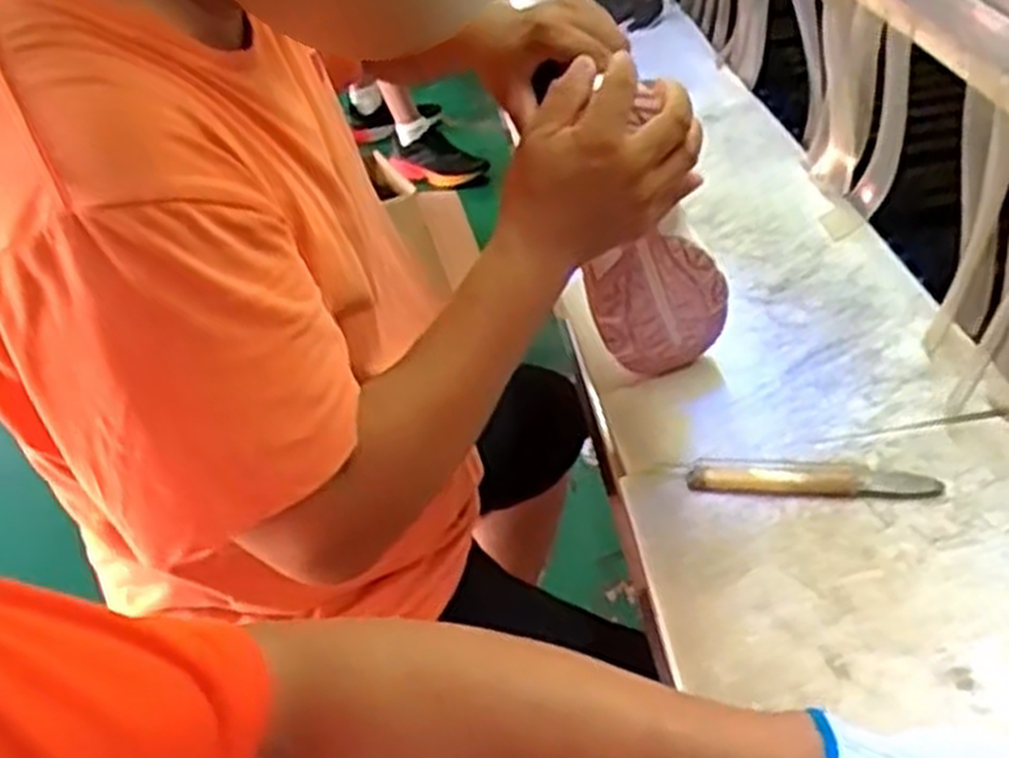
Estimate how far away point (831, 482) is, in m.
0.712
